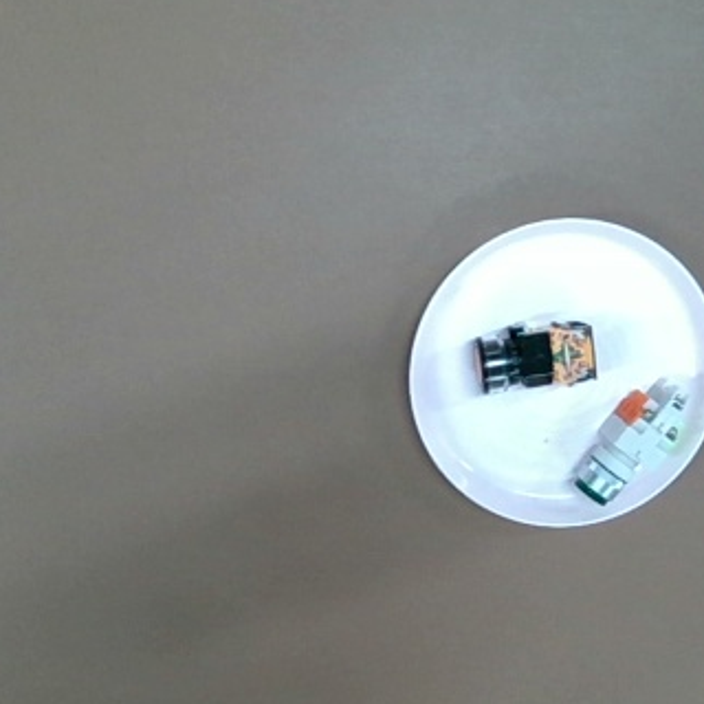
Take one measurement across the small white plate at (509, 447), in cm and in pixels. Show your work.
Real size ~ 18.4 cm
Opposite edges: (565, 221), (565, 524)
Apparent size = 524 - 221 = 303 px
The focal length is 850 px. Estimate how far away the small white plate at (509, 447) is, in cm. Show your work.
Depth = focal length * real size / apparent size = 850 * 18.4 / 303 = 51.6 cm
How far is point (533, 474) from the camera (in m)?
0.532
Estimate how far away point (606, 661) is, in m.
0.565
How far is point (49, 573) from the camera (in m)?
0.552
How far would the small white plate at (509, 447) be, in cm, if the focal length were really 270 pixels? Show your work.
Depth = focal length * real size / apparent size = 270 * 18.4 / 303 = 16.4 cm
